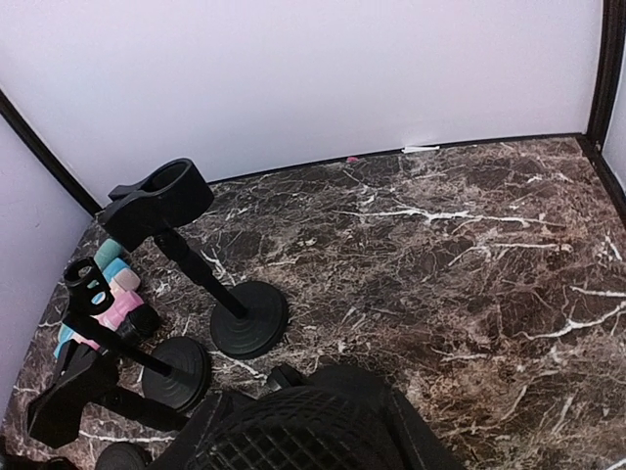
point <97, 334> z-depth: 28.8 cm
d(point <286, 82>, point <155, 162>): 35.7 cm
depth to point <155, 162>: 67.4 cm
nearest to cam (point <255, 81>|point <545, 429>): point <545, 429>
